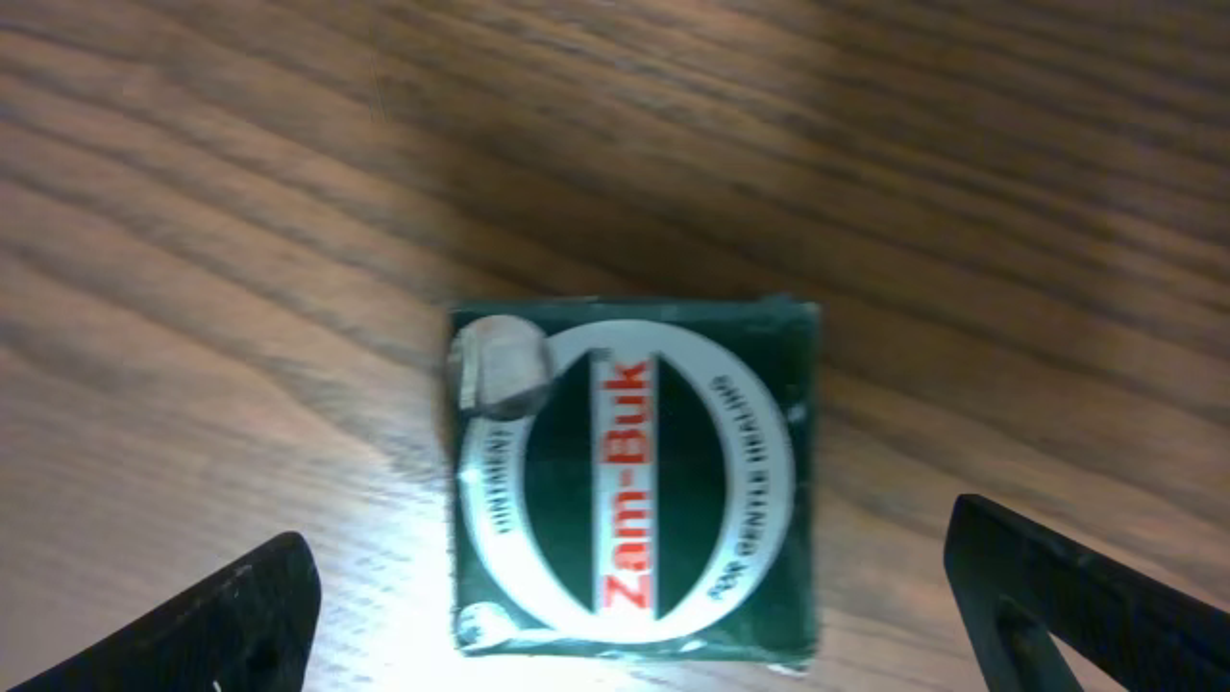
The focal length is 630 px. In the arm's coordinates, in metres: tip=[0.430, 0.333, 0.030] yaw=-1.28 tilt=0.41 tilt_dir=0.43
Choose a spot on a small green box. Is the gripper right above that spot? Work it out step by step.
Small green box: at (635, 402)
Spot straight below the gripper: (611, 550)
Offset right in the picture: about 0.003 m
Offset up in the picture: about 0.025 m
Picture right, in the arm's axes = (cos(yaw), sin(yaw)) = (cos(-1.28), sin(-1.28)) = (0.287, -0.958)
Picture up, in the arm's axes = (-sin(yaw), cos(yaw)) = (0.958, 0.287)
Move = offset right * picture right + offset up * picture up = 0.003 * (0.287, -0.958) + 0.025 * (0.958, 0.287) = (0.025, 0.004) m
Goal = tip + move = (0.430, 0.333) + (0.025, 0.004) = (0.455, 0.337) m
Length of the move = sqrt(0.025^2 + 0.004^2) = 0.025 m
Lined up (within 0.02 m)? 0.025 >= 0.02, so no
